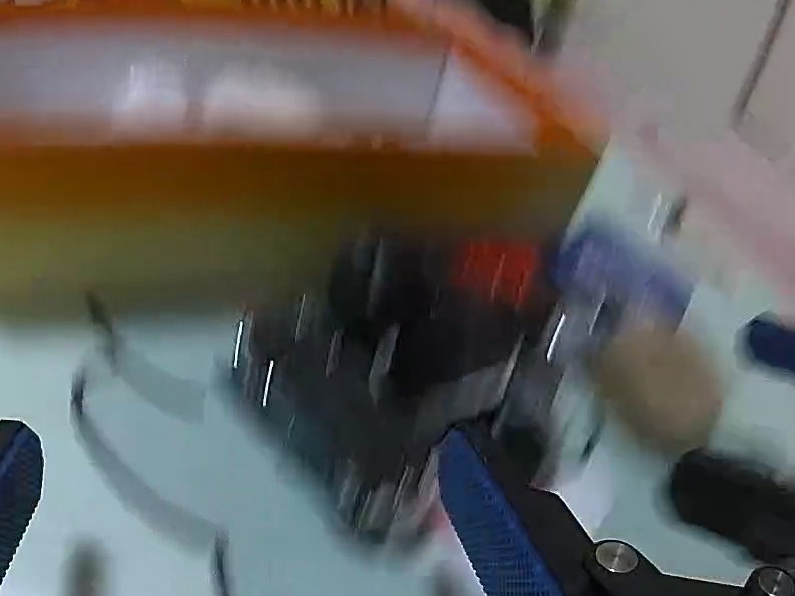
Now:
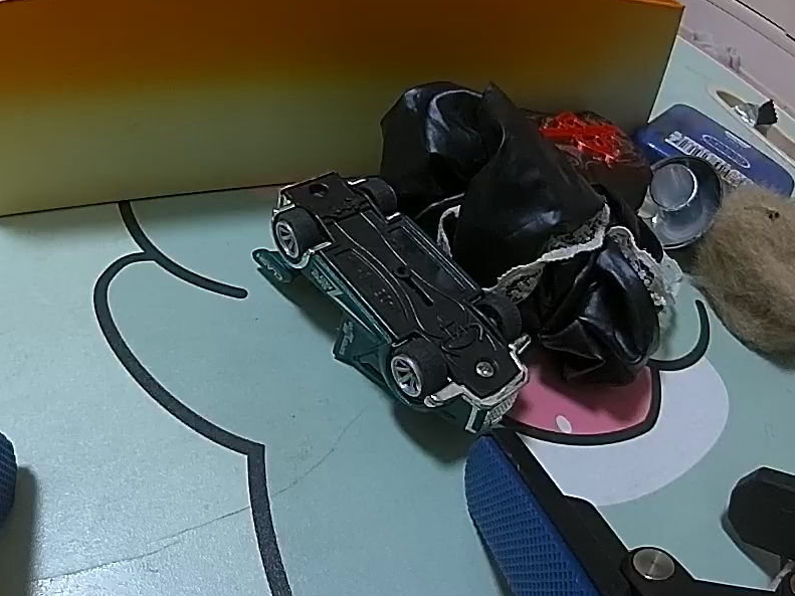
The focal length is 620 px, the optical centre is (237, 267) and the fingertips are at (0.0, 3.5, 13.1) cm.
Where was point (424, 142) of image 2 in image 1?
[366, 298]
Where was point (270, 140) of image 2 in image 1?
[229, 257]
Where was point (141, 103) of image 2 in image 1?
[119, 232]
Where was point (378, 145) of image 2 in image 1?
[325, 273]
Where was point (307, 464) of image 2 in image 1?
[262, 547]
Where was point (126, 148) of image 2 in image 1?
[100, 259]
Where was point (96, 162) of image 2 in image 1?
[71, 269]
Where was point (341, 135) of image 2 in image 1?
[290, 259]
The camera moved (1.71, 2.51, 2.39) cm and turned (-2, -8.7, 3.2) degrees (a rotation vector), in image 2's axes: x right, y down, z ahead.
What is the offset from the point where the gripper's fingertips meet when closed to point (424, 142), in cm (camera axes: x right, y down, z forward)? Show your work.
Match in image 1: (366, 298)
Lens distortion: small
Without the rotation = (366, 298) rotated by (2, 8.7, -3.2) degrees = (469, 267)
Shift in y = 267 − 142 = 125 px
Pixels from centre = 267 − 267 = 0 px
Depth = (focal length × move down − pixels from centre × move ahead) / shift = (620 × 2.51 − 0 × 2.39) / 125 = (1556.2 − 0) / 125 = 1556.2 / 125 = 12.4 cm
Right of the camera ≈ 4.0 cm
Down from the camera ≈ -2.6 cm
From the fingertips = (right, down, depth) − fingertips = (4.0, -2.6, 12.4) − (0.0, 3.5, 13.1) = (4.0, -6.1, -0.7) cm
If I closed now, would that point be between the fingertips? no
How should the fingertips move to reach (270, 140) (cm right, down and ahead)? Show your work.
Match in image 1: (229, 257)
Lens distortion: small
Without the rotation = (229, 257) rotated by (2, 8.7, -3.2) degrees = (323, 233)
Shift in y = 233 − 140 = 93 px
Pixels from centre = 233 − 267 = -34 px
Depth = (focal length × move down − pixels from centre × move ahead) / shift = (620 × 2.51 − (-34) × 2.39) / 93 = (1556.2 − (-81.26)) / 93 = 1637.46 / 93 = 17.6 cm
Right of the camera = (x − centre x) × depth / focal length = (270 − 237) × 17.6 / 620 = 0.9 cm
Down from the camera = (y − centre y) × depth / focal length = (140 − 267) × 17.6 / 620 = -3.6 cm
From the fingertips = (right, down, depth) − fingertips = (0.9, -3.6, 17.6) − (0.0, 3.5, 13.1) = (0.9, -7.1, 4.5) cm
If I closed now, would that point be between the fingertips? no
